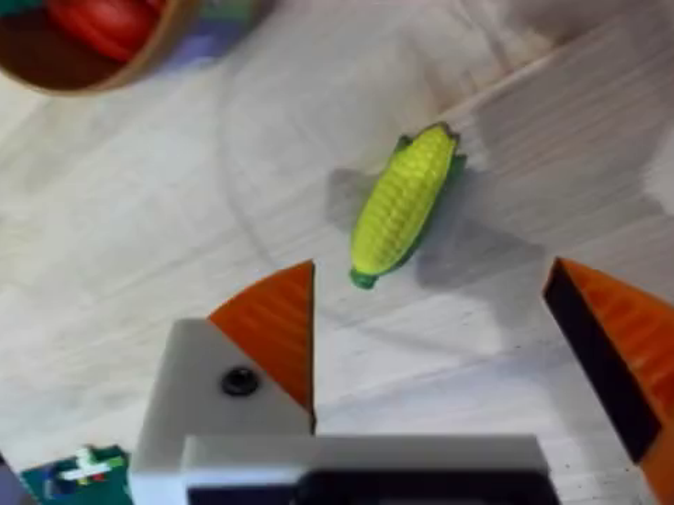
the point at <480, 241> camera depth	280 millimetres
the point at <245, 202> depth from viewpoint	317 millimetres
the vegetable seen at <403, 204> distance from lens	254 millimetres
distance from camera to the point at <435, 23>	250 millimetres
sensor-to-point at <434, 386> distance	322 millimetres
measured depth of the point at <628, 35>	229 millimetres
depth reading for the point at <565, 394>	296 millimetres
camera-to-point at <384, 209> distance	259 millimetres
